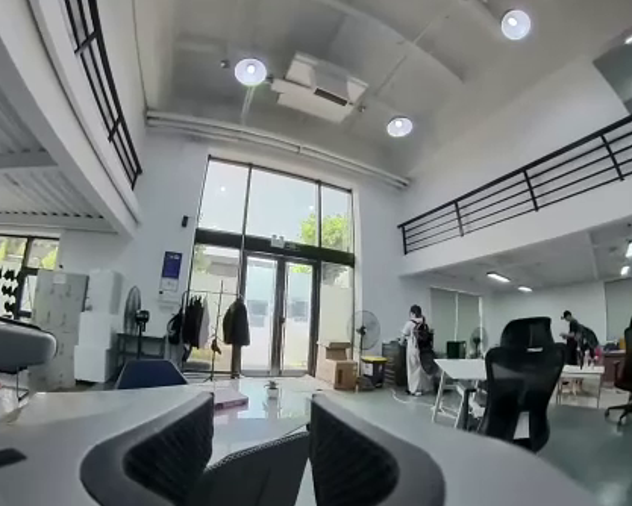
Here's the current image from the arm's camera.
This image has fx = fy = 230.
- camera-to-surface at (291, 193) distance: 5.36 m
- 3D distance between the surface at (291, 193) and the surface at (120, 335): 4.56 m
- depth to the surface at (120, 335): 2.57 m
- dist the surface at (366, 124) to the surface at (114, 346): 7.07 m
- sensor-to-surface at (114, 346) distance: 2.46 m
- dist the surface at (367, 131) to the surface at (299, 90): 2.34 m
- the surface at (366, 124) range from camera: 5.60 m
- farther from viewpoint the surface at (299, 90) vs the surface at (367, 131): the surface at (367, 131)
